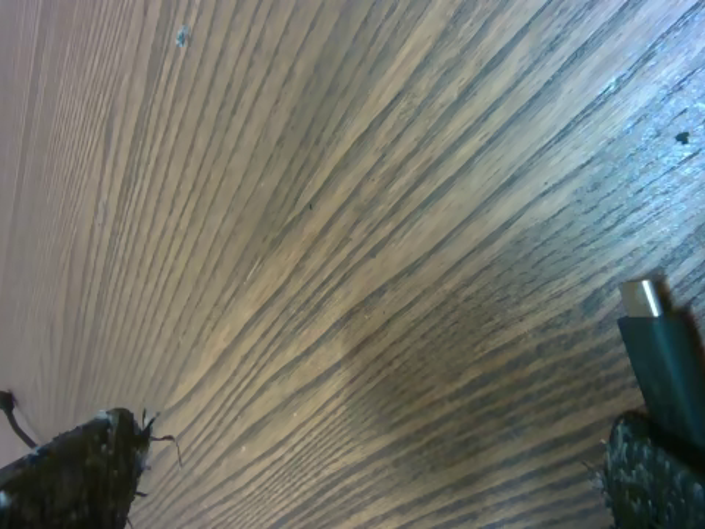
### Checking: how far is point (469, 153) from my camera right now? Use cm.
10.8

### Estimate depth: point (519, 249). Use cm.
10.3

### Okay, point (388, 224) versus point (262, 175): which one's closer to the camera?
point (388, 224)

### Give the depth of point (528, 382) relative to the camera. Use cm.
10.7

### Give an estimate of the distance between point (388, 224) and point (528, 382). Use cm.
5.3

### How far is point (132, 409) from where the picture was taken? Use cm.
26.1

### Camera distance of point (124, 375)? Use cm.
26.2

